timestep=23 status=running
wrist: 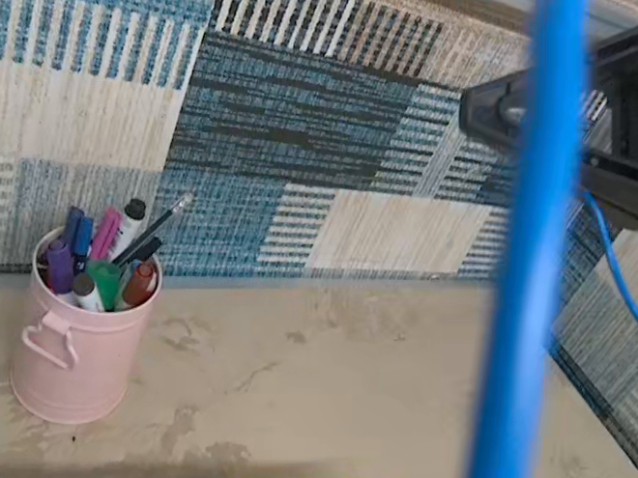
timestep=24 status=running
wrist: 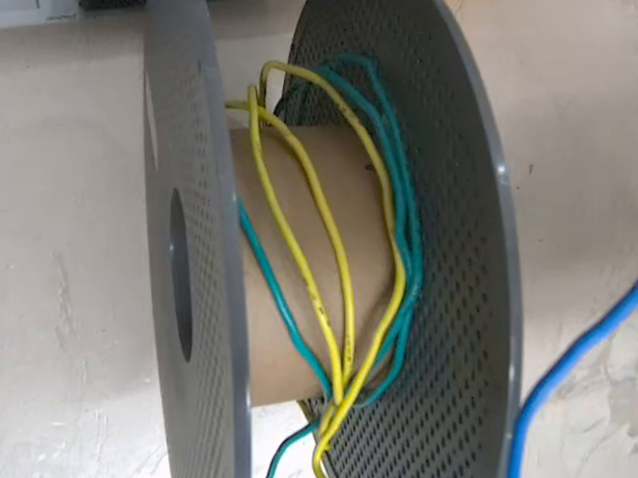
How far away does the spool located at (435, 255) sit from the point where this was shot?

About 196 mm

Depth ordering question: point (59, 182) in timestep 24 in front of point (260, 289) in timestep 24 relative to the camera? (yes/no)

No

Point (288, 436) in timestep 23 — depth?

About 595 mm

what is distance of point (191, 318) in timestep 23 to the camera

About 654 mm

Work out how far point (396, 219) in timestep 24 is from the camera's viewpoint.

About 206 mm

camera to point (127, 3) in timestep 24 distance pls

About 276 mm

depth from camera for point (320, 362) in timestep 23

About 681 mm

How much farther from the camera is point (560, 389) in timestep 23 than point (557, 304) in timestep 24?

428 mm

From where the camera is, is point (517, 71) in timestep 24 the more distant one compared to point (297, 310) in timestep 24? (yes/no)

Yes

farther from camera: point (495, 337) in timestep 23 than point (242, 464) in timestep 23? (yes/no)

No

